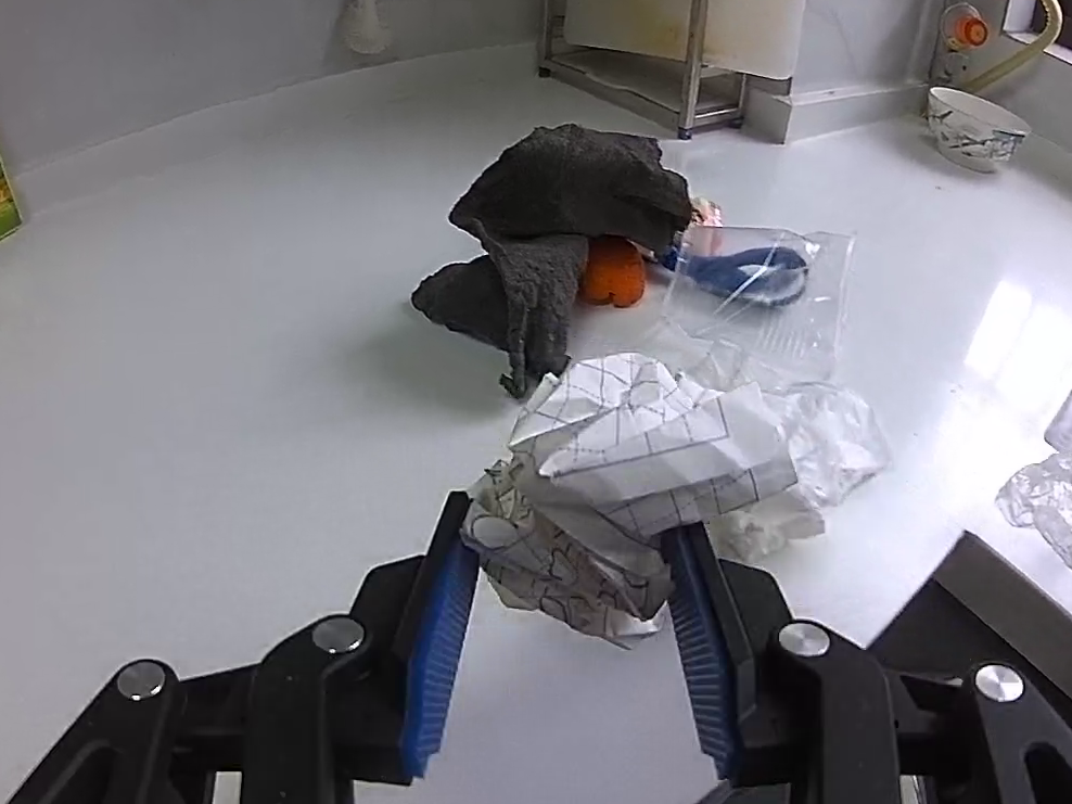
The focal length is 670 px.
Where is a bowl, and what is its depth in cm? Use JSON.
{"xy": [978, 134], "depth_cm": 53.9}
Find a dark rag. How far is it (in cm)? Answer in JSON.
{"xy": [568, 187], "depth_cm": 29.3}
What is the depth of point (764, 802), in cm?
30.0
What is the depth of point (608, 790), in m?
0.165
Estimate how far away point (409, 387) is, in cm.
29.6
